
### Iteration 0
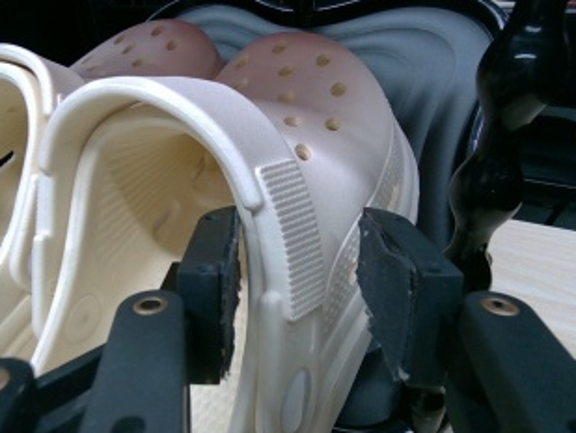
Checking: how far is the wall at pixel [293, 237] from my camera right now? 94 millimeters
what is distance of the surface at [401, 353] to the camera 78 millimeters
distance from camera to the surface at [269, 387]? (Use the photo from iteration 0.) 91 millimeters

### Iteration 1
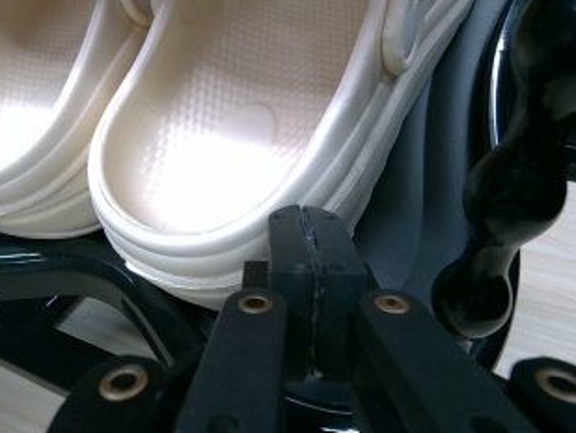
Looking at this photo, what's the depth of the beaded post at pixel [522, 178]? 72 millimeters
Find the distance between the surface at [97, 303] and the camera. 278 millimeters
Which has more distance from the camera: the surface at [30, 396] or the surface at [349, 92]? The surface at [30, 396]
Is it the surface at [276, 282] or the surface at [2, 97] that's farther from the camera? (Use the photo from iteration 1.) The surface at [2, 97]
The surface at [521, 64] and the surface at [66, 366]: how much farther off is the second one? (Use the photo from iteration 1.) 161 millimeters
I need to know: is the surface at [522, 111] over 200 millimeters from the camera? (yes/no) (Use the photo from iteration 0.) No
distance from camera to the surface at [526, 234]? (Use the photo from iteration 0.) 433 millimeters
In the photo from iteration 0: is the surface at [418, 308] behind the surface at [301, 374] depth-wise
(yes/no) No
